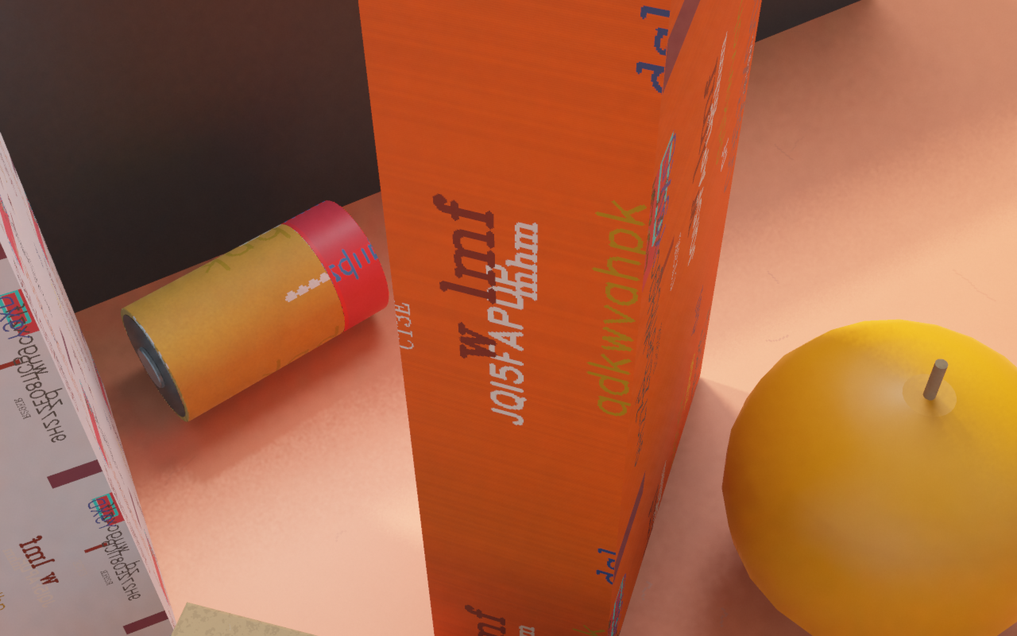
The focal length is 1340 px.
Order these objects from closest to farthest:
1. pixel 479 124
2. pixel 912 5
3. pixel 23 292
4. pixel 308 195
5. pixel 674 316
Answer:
pixel 479 124, pixel 23 292, pixel 674 316, pixel 308 195, pixel 912 5

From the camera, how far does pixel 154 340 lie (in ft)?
1.062

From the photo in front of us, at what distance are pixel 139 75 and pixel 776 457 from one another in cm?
17.8

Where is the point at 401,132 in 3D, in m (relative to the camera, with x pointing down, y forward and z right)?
(-0.026, 0.185, -0.015)

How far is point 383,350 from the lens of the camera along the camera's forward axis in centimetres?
36.2

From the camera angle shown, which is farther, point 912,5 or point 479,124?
point 912,5

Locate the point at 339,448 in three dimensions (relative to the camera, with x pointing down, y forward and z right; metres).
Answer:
(0.033, 0.342, -0.043)

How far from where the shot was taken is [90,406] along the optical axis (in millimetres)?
269

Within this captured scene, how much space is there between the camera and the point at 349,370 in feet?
1.172

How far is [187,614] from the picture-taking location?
9.97 inches

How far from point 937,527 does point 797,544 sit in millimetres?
28

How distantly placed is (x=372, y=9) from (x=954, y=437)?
0.152 m

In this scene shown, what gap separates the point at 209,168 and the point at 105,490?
0.441 feet

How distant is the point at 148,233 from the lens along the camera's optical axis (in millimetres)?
365

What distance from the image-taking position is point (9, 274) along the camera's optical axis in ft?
0.657

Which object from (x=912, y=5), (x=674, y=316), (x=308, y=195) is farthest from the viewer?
(x=912, y=5)

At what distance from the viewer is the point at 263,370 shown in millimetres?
340

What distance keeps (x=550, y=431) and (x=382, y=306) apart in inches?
5.40

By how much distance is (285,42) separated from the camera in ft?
1.128

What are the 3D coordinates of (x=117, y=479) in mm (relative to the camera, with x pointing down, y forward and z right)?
(33, 275, -80)

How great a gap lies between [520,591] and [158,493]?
0.352 feet
